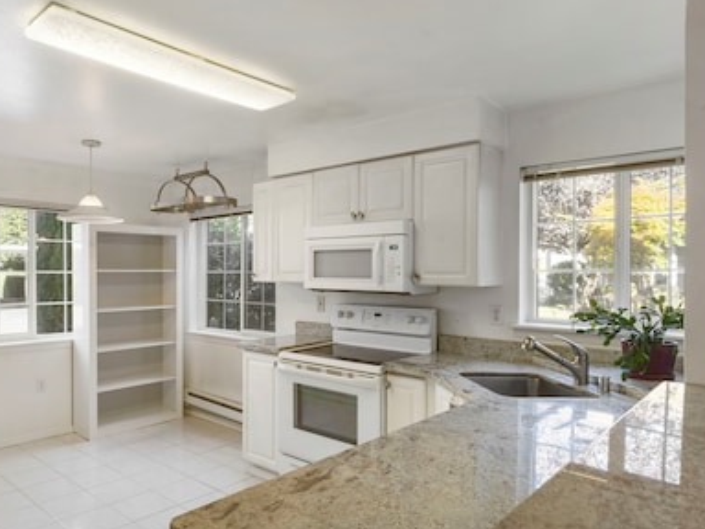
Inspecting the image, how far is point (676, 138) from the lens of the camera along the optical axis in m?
2.81

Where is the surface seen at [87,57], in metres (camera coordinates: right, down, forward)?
(-1.15, -0.89, 2.10)

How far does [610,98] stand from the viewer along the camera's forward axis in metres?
2.95

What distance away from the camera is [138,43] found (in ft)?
6.43

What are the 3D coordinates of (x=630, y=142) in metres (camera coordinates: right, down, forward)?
(1.37, -0.61, 2.91)

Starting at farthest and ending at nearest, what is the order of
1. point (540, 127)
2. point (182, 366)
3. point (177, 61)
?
point (182, 366) → point (540, 127) → point (177, 61)

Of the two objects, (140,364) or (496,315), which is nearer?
(496,315)

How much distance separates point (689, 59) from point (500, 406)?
3.75 ft

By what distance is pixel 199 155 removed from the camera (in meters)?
4.03

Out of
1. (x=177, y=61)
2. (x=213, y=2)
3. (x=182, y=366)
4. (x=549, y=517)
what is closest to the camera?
(x=549, y=517)

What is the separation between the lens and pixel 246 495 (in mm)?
1053

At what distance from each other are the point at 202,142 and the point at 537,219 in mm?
2267

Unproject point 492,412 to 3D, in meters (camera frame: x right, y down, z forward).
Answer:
(0.46, 0.50, 1.81)

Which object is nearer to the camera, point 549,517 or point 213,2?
point 549,517

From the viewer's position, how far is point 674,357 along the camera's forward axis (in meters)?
2.38

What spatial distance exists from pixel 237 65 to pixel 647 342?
2.11 meters

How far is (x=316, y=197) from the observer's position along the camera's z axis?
3.51 meters

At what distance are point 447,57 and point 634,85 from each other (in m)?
1.08

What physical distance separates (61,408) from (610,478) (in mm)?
4586

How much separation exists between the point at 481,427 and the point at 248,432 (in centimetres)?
230

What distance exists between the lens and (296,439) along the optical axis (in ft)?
10.6

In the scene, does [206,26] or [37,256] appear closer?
[206,26]

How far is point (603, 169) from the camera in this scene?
9.86ft
